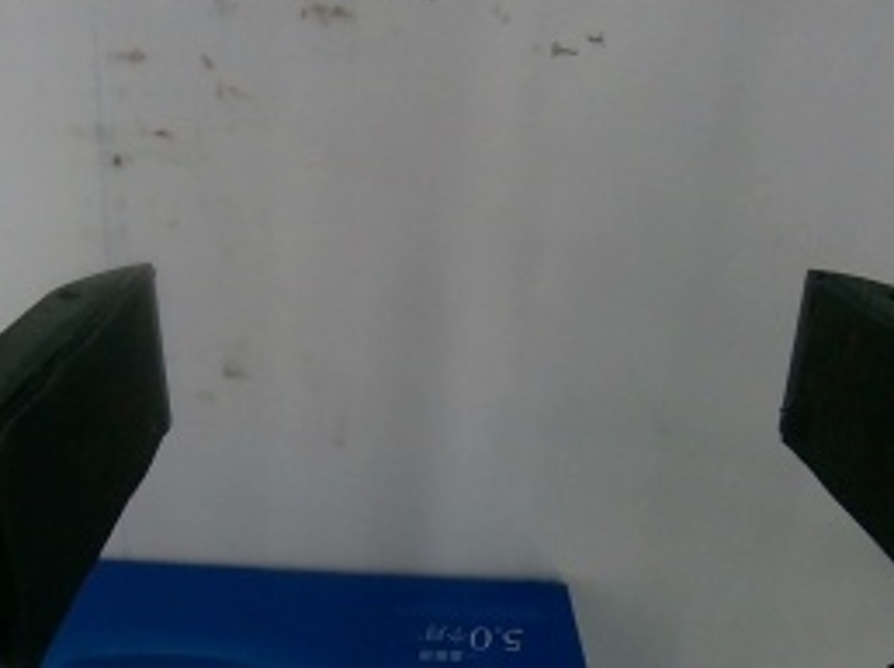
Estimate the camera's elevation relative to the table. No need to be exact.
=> 227 millimetres
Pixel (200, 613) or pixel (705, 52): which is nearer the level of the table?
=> pixel (705, 52)
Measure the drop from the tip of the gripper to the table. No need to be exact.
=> 120 millimetres
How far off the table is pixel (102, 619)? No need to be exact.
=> 26 millimetres
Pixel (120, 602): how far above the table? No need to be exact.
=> 19 millimetres
